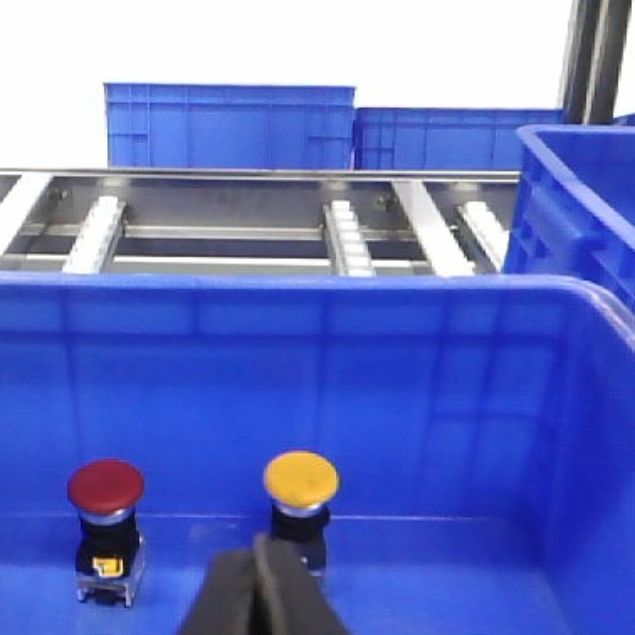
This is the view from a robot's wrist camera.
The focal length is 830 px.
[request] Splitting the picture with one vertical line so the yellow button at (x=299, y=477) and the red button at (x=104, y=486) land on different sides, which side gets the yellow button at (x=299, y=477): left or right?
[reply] Right.
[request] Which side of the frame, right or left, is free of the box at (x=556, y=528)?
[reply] Left.
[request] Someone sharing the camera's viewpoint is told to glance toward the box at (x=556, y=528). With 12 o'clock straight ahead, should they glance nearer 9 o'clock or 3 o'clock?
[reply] 3 o'clock.
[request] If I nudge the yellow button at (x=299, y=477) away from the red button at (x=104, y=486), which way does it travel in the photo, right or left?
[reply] Right.
